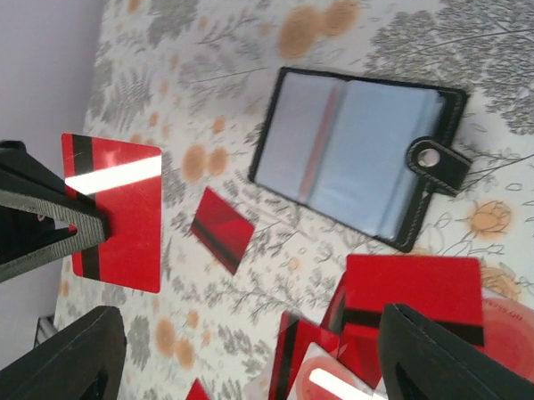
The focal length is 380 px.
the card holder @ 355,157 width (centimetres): 10.1
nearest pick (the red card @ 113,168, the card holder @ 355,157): red card
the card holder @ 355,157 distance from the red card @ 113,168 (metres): 0.157
